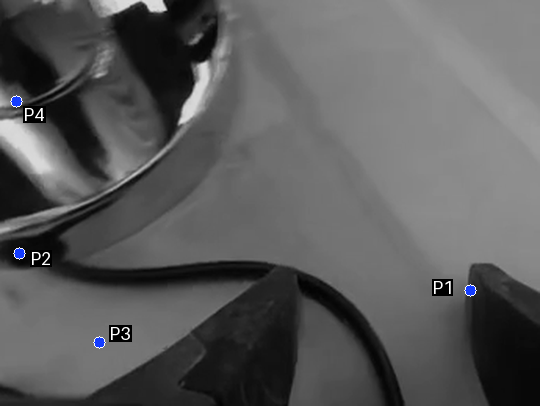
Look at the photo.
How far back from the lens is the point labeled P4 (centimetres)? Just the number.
11.9
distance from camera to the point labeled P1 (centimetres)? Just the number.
10.4
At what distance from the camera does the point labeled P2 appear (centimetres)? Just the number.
12.0
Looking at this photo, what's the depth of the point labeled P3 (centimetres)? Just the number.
11.2
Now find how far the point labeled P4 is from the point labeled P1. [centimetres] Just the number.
10.7
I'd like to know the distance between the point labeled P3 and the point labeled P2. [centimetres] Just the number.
2.8
